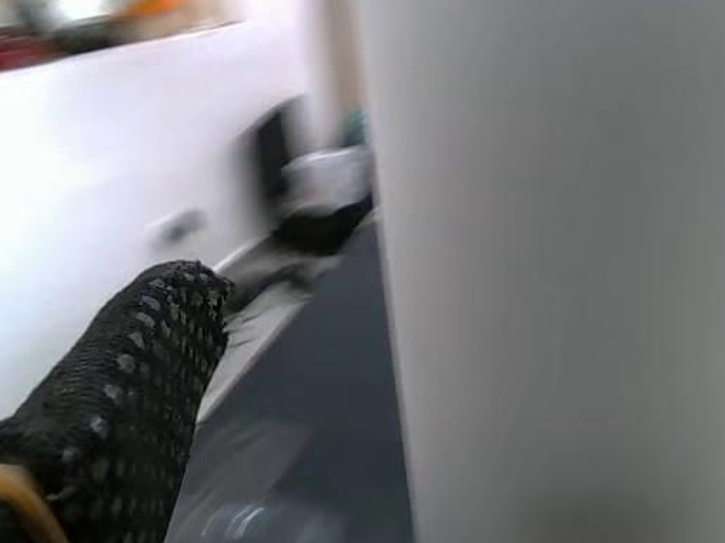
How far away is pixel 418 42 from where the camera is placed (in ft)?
0.226

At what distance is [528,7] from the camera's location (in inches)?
2.52

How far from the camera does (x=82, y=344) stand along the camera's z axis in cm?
7.6

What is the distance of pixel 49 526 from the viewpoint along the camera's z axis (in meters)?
0.064

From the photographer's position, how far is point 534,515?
0.211 feet

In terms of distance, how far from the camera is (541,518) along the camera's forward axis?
0.064 m

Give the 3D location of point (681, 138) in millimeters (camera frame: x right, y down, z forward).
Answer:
(36, -15, 65)

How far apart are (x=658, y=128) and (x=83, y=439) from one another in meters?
0.074

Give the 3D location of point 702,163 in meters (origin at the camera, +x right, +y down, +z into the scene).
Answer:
(0.038, -0.012, 0.066)

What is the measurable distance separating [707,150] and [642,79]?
0.036 ft

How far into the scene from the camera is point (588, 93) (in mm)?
65

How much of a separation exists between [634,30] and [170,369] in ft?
0.221

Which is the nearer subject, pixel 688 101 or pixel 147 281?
pixel 688 101

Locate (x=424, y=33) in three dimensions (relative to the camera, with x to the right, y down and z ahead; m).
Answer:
(0.007, -0.028, 0.068)

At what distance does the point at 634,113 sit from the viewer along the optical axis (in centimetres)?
6.5

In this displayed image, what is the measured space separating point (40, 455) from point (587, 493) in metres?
0.060

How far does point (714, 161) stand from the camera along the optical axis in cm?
6.6

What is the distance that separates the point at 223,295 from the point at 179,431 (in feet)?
0.087
